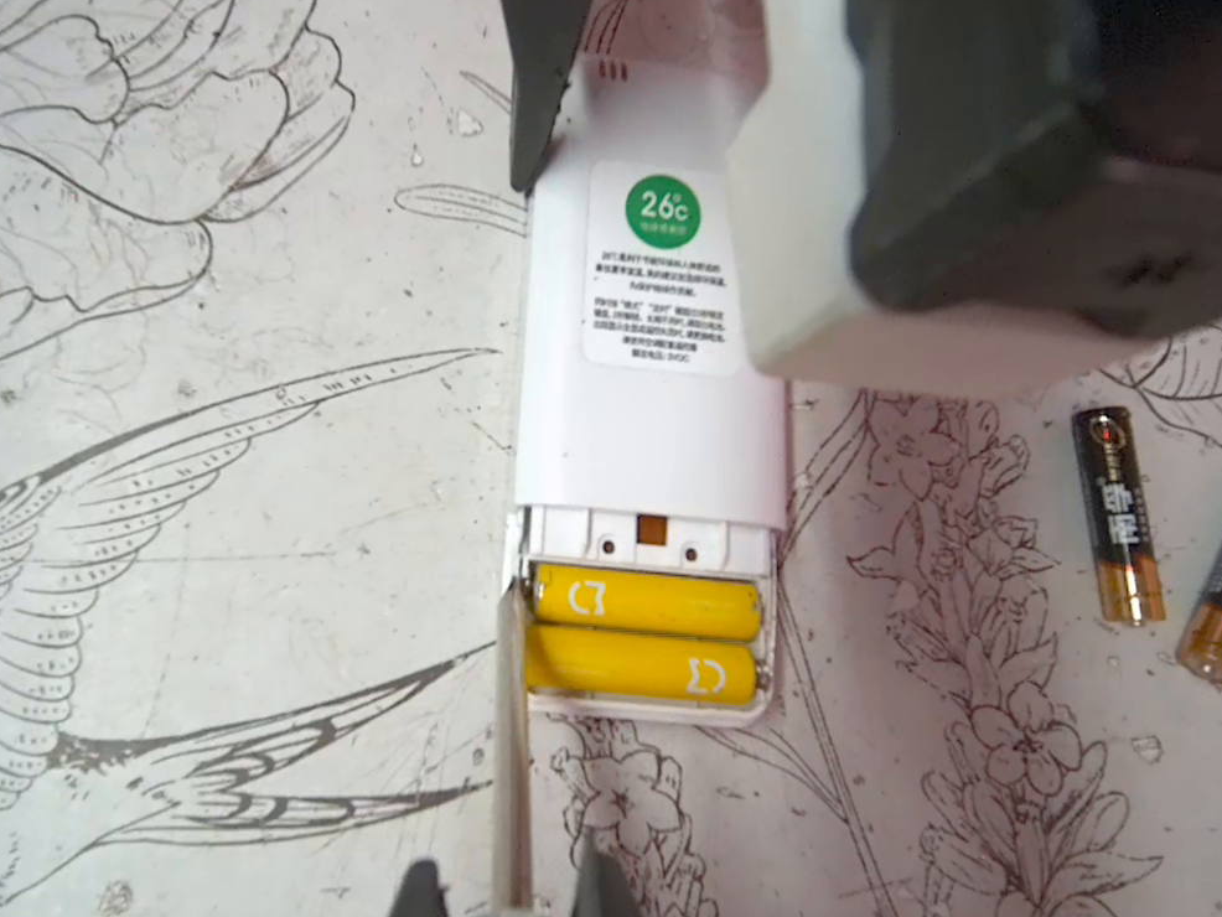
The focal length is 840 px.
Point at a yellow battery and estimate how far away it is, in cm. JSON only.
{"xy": [580, 594], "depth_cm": 15.5}
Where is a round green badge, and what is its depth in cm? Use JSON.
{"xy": [663, 207], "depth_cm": 17.0}
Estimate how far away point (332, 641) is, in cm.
16.4
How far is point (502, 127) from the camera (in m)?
0.19
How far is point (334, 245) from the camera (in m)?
0.18
